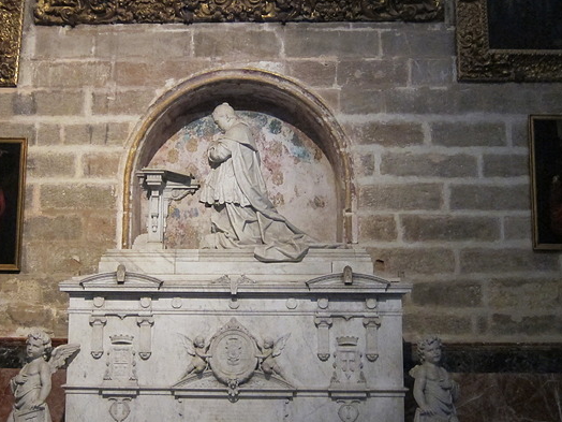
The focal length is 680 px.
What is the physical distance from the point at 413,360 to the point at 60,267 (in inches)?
123

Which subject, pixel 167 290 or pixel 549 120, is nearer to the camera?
pixel 167 290

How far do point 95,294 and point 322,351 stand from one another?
1.68m

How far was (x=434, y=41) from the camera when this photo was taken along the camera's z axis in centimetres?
622

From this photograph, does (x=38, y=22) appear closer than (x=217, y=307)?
No

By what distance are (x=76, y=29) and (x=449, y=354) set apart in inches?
173

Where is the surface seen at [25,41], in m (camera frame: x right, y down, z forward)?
(-2.37, -1.57, 6.16)

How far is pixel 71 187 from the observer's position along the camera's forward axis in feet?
19.6

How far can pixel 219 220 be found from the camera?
579 cm

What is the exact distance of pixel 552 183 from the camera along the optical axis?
6.02 m

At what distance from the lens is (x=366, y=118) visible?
20.1ft

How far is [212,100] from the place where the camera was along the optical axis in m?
6.46

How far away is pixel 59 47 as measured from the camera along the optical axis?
242 inches

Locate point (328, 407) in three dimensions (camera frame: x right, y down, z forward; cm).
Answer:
(33, 137, 477)

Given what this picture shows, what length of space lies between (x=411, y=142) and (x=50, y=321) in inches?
139

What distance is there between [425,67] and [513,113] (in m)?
0.87

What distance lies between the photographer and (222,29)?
6205 mm

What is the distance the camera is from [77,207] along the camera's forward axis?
19.5 feet

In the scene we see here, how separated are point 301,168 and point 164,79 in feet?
5.03

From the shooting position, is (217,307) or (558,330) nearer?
(217,307)

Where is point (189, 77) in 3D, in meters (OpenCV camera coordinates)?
(-0.84, -1.21, 6.12)
